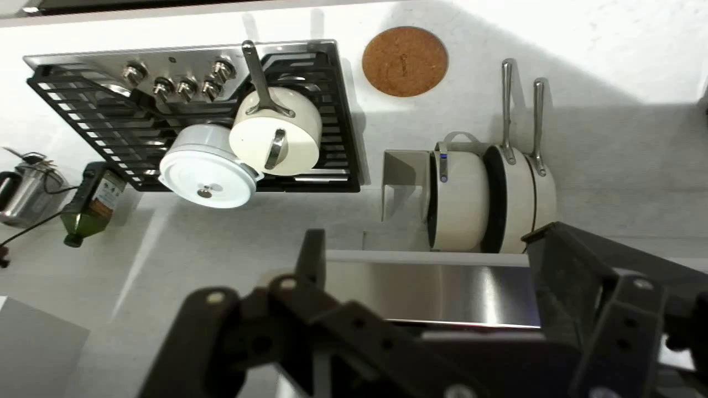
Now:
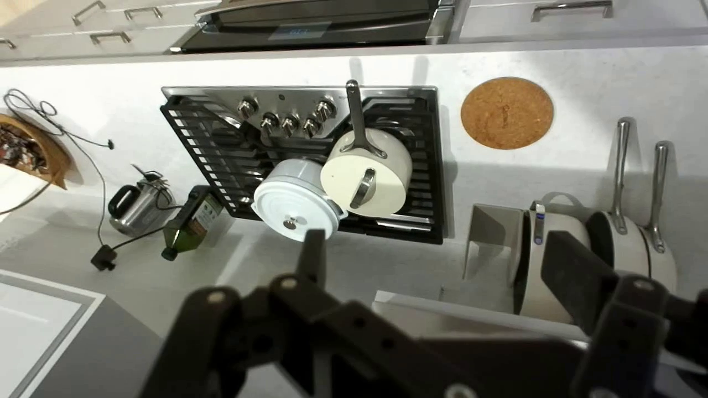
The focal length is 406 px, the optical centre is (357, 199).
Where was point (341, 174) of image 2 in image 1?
[251, 137]
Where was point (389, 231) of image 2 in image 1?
[307, 186]
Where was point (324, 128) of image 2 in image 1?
[226, 90]
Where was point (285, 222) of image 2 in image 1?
[199, 191]
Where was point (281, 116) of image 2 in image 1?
[175, 80]
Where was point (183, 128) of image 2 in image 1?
[61, 102]
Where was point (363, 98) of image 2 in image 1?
[261, 56]
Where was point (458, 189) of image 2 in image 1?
[368, 138]
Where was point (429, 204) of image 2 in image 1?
[343, 155]
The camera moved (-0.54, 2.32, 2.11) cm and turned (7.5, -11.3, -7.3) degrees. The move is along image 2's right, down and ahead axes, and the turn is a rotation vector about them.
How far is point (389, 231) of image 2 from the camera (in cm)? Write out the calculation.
Same point in image 1: (307, 186)
Lens distortion: small
Corrected for the turn = (307, 186) rotated by (-7.5, 11.3, 7.3) degrees = (386, 238)
Shift in y = 238 − 231 = 7 px, too small to triangulate
Depth by eye ≈ 122.4 cm
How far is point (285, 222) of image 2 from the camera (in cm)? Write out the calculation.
Same point in image 1: (199, 191)
Lens distortion: small
Corrected for the turn = (199, 191) rotated by (-7.5, 11.3, 7.3) degrees = (284, 229)
Shift in y = 229 − 222 = 7 px, too small to triangulate
Depth by eye ≈ 107.5 cm
